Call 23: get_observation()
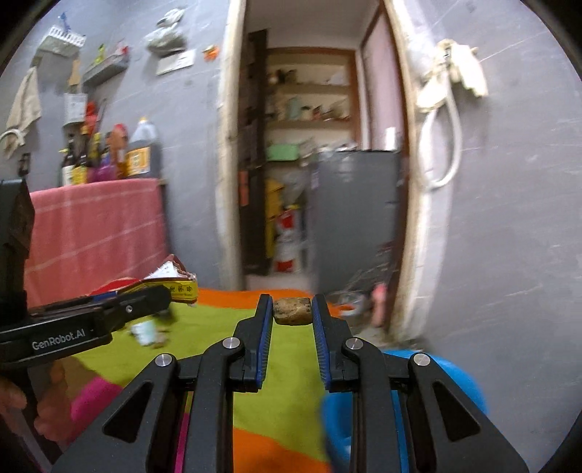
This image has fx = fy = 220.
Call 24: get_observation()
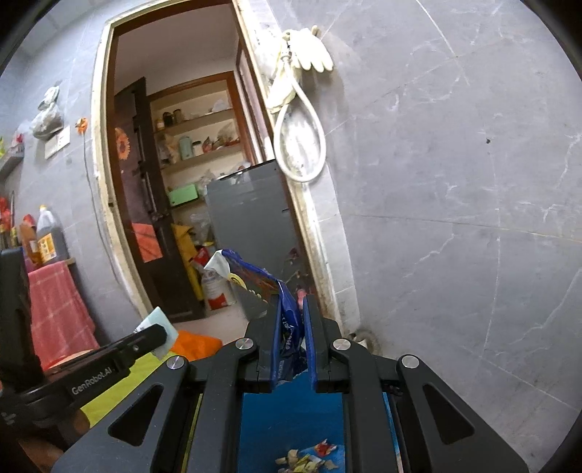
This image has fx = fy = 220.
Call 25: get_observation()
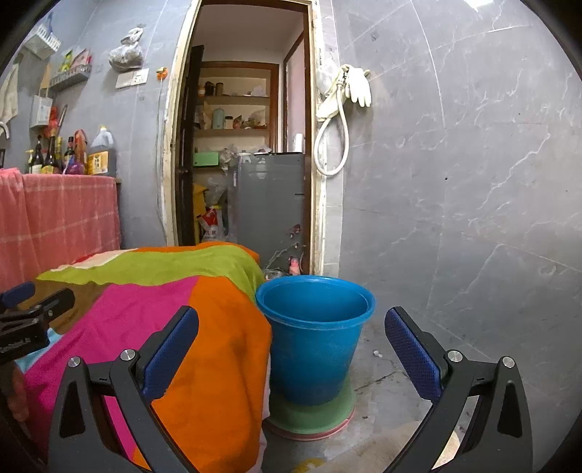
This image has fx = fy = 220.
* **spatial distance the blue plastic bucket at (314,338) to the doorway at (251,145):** 85 inches
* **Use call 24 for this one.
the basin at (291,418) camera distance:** 13 inches
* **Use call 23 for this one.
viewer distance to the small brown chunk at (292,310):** 5 inches
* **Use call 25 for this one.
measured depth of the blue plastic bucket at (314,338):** 15 inches
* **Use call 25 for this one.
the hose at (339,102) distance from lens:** 32 inches
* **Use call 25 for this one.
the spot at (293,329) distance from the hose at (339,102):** 36 inches
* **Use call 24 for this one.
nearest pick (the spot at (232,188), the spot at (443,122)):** the spot at (443,122)
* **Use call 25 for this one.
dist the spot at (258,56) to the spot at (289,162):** 62 inches
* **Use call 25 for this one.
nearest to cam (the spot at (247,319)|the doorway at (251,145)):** the spot at (247,319)
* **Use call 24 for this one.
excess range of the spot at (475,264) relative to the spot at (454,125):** 2 inches
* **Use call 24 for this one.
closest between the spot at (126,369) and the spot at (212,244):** the spot at (126,369)
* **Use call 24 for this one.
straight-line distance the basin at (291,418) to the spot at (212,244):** 60 inches
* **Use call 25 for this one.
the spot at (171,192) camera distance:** 34 inches
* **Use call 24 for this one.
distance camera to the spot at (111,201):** 24 inches
